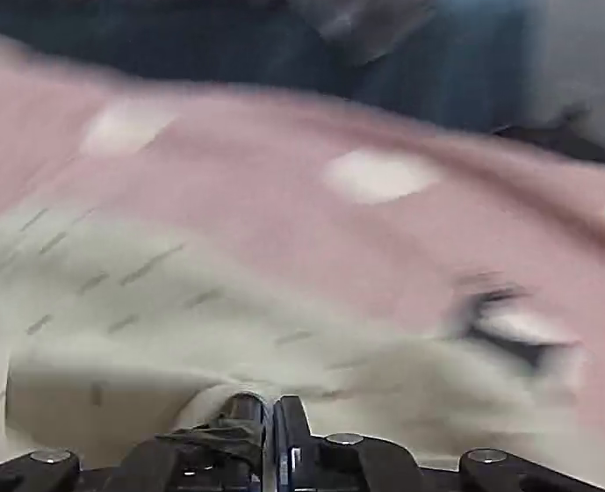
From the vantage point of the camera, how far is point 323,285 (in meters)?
0.371

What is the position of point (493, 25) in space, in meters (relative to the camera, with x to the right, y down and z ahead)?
(0.303, -0.347, 0.961)

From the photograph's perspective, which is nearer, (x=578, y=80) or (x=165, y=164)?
(x=165, y=164)

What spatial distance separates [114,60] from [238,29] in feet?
1.093

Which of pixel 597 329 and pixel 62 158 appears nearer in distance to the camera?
pixel 597 329

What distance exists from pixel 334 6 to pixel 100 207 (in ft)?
1.985

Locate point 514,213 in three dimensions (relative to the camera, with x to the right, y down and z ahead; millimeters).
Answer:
(148, -23, 441)

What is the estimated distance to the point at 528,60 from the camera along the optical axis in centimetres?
111.6

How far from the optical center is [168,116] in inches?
21.44

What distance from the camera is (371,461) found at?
9.2 centimetres

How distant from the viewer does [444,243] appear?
41.1 centimetres

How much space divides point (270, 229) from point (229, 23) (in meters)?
0.703

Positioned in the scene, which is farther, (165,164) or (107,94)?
(107,94)

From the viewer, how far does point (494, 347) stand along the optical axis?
0.331m

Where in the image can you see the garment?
(110, 307)

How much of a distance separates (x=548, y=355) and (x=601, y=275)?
0.283 ft

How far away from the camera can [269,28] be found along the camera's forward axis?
3.201 ft

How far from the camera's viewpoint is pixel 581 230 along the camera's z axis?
16.27 inches
